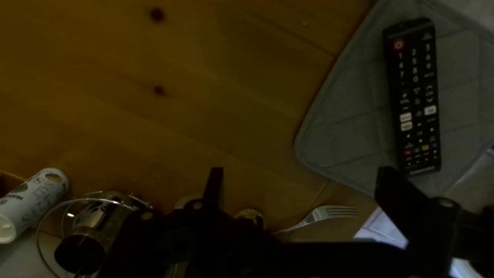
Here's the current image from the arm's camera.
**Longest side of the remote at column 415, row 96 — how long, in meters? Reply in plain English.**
Measured along its longest side, the remote at column 415, row 96 is about 0.160 meters.

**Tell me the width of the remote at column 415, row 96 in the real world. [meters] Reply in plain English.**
The remote at column 415, row 96 has a width of 0.043 meters.

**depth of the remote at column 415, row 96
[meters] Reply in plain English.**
Seen from the camera, the remote at column 415, row 96 lies at a depth of 0.272 meters.

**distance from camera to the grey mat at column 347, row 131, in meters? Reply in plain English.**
In this image, the depth of the grey mat at column 347, row 131 is roughly 0.318 meters.

